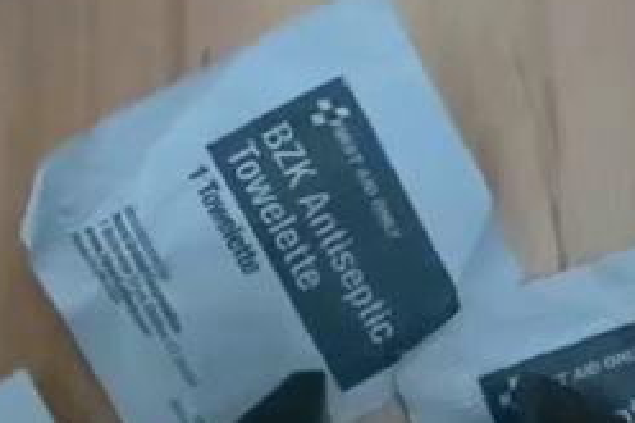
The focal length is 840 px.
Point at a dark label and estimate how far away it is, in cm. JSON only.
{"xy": [321, 196], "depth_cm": 10.6}
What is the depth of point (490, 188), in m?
0.110
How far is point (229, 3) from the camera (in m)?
0.110
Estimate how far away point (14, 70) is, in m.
0.106
